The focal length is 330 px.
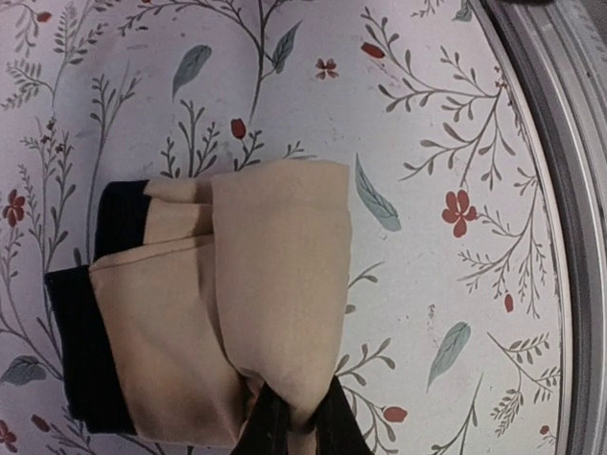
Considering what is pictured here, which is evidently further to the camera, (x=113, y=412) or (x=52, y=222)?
(x=52, y=222)

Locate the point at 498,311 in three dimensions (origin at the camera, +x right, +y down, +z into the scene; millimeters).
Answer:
(86, 37, 123)

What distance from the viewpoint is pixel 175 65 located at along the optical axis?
114 mm

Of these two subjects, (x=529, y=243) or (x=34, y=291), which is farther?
(x=529, y=243)

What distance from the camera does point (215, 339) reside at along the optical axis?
8.7cm

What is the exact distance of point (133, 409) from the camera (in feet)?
0.26

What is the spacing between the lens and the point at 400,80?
0.420 ft

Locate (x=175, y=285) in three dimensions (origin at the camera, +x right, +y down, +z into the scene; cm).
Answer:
(-3.6, 1.7, 8.7)

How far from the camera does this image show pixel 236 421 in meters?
0.09

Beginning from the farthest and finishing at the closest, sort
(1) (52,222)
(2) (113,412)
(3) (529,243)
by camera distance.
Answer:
(3) (529,243)
(1) (52,222)
(2) (113,412)

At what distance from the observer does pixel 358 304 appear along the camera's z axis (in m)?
0.11

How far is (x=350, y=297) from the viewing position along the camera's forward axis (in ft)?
0.37

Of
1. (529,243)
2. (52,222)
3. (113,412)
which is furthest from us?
(529,243)

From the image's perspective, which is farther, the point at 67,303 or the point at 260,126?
the point at 260,126

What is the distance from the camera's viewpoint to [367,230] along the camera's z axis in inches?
4.64

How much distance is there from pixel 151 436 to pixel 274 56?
14.7 centimetres

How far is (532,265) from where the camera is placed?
0.423 ft

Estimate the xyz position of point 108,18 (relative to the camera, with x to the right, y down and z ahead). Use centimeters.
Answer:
(-9.0, -9.7, 11.1)

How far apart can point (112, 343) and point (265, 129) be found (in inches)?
3.51

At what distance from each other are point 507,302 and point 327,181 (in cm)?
10.4

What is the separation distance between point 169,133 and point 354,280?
0.284ft

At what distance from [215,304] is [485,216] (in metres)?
0.11

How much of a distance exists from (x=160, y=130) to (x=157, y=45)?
4.2 centimetres
